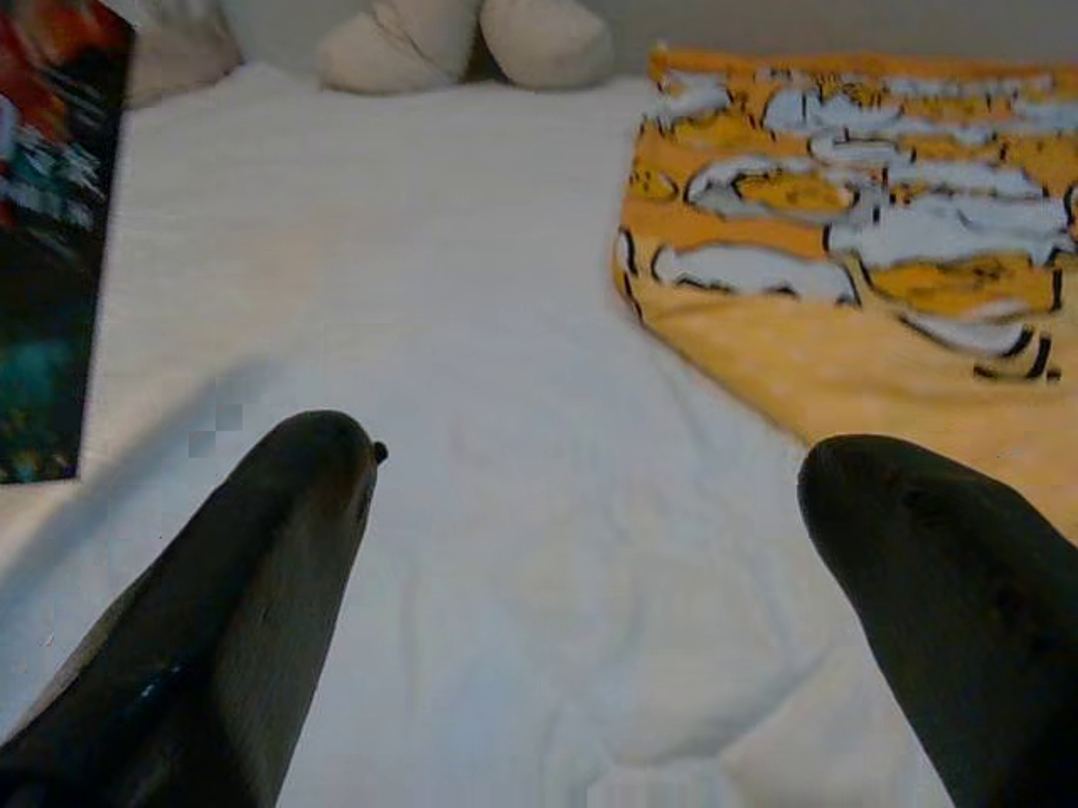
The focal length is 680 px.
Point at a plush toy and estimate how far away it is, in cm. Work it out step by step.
Position in the image: (406, 46)
Endpoints: (319, 47), (612, 47)
Apparent span = 612 - 319 = 293 px
True span ≈ 45.9 cm
Depth = focal length * true span / apparent span = 680 * 45.9 / 293 = 106.5 cm
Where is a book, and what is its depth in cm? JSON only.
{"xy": [64, 49], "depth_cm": 26.6}
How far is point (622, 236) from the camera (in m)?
0.536
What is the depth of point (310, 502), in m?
0.078
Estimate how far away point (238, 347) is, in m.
0.435
